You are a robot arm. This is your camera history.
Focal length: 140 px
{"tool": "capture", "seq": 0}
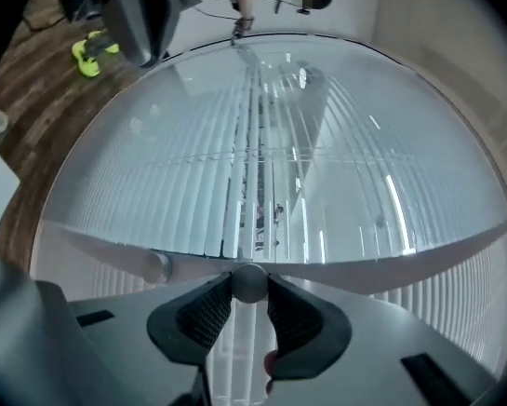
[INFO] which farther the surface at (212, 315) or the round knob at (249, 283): The round knob at (249, 283).
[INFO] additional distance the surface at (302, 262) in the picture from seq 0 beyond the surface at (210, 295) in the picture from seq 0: 4.3 cm.
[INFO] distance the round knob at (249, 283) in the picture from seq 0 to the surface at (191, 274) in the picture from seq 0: 5.9 cm.
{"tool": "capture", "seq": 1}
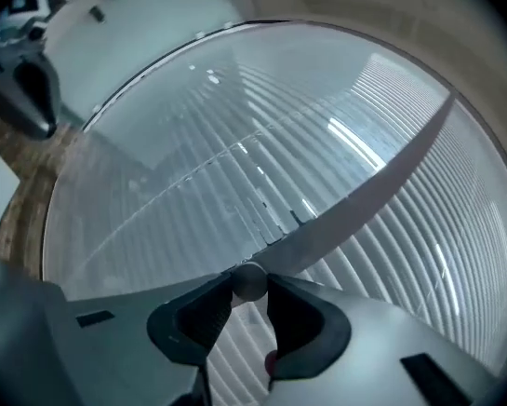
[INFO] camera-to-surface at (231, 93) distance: 25.3 cm.
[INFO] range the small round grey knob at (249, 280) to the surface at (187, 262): 8.0 cm.
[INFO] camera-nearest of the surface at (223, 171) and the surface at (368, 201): The surface at (368, 201).
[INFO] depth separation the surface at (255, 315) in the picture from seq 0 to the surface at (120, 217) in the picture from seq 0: 6.3 cm.
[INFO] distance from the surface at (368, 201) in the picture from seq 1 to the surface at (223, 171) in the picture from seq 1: 16.8 cm.
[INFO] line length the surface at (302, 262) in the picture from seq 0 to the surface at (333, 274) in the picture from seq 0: 3.0 cm.
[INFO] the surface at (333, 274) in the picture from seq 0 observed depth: 11.0 cm.
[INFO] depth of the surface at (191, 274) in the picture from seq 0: 12.1 cm.
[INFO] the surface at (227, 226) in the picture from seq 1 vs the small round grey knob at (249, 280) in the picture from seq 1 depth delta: 4.4 cm.
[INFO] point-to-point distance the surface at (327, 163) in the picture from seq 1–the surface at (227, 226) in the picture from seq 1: 13.6 cm.
